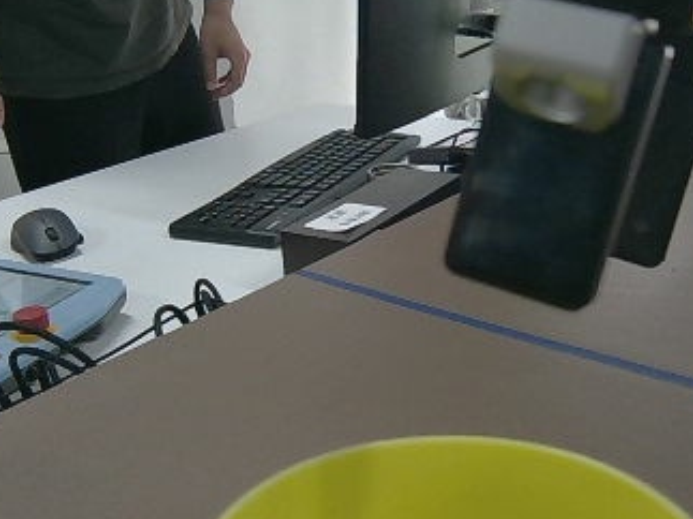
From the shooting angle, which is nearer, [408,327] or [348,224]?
[408,327]

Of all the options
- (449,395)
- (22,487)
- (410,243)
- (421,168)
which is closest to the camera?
(22,487)

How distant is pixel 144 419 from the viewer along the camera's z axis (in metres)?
0.567

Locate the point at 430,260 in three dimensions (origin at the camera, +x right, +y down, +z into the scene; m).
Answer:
(0.065, 0.001, 0.766)

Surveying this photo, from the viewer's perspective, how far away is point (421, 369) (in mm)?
600

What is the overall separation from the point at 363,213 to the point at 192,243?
23.5 cm

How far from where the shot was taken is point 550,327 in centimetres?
64.6

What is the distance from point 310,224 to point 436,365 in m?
0.379

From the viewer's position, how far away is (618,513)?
0.129 m

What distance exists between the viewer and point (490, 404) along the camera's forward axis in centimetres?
55.7

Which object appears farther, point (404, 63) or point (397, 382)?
point (404, 63)

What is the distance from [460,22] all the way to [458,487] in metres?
0.991

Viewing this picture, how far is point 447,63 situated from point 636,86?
0.971 m

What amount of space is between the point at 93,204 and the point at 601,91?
3.928 ft

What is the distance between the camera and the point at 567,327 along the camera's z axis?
64.4cm

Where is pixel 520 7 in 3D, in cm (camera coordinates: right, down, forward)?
(2.2, -3.2, 12.8)

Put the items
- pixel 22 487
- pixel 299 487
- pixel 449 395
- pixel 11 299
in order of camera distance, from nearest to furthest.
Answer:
pixel 299 487 < pixel 22 487 < pixel 449 395 < pixel 11 299

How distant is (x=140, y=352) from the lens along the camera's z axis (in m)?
0.648

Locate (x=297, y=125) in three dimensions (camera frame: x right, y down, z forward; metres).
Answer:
(-0.078, -0.213, 1.590)

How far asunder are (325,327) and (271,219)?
472 millimetres

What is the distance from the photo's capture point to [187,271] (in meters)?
1.038

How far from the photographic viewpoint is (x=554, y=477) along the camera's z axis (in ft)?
0.441

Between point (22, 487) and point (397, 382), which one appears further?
point (397, 382)
